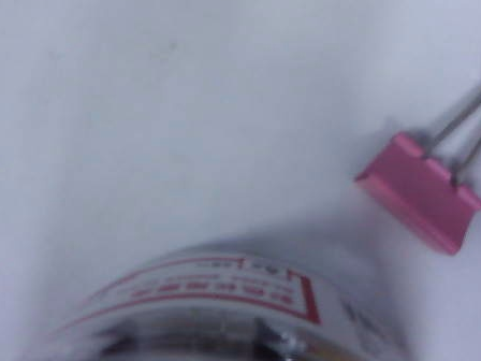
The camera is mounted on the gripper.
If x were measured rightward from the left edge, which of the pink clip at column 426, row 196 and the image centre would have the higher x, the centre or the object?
The object
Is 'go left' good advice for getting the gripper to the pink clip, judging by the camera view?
No
